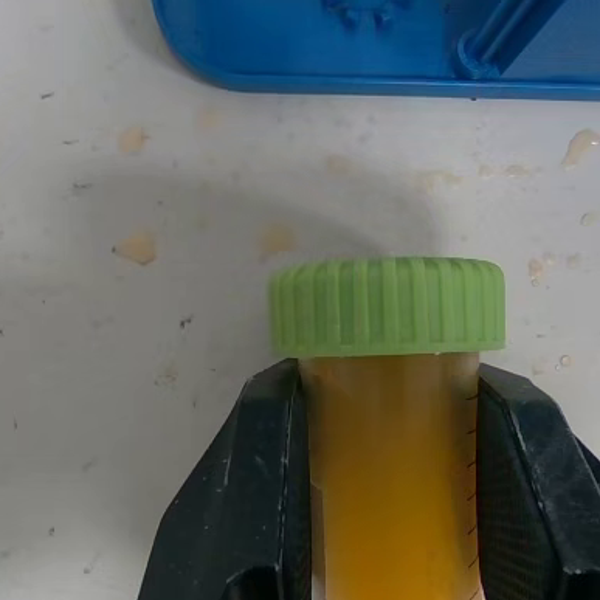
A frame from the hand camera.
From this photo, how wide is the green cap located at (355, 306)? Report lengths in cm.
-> 1.3 cm
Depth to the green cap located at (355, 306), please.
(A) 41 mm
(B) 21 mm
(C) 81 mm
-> C
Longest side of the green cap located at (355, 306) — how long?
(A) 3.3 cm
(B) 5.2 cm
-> A
